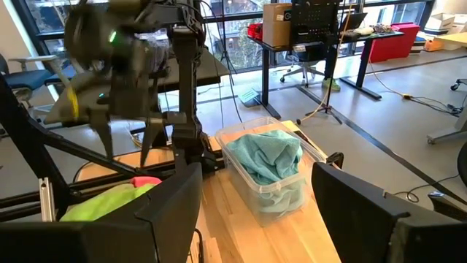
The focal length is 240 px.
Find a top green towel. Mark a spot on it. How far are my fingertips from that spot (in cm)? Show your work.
Where the fingertips would meet: pixel (260, 171), depth ≈ 10.9 cm
Top green towel: pixel (268, 152), depth ≈ 53.3 cm
Forward = object depth - fingertip depth = 53.3 - 10.9 = 42.4 cm
Right of the fingertips ≈ 5.7 cm
Down from the fingertips ≈ 2.8 cm
Distance = √(forward² + right² + down²) = √(42.4² + 5.7² + 2.8²) = 42.9 cm
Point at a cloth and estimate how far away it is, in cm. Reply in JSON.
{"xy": [122, 193], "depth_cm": 59.2}
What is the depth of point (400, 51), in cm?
397.1
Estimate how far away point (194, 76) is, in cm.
62.7
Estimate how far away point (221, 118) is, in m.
2.730
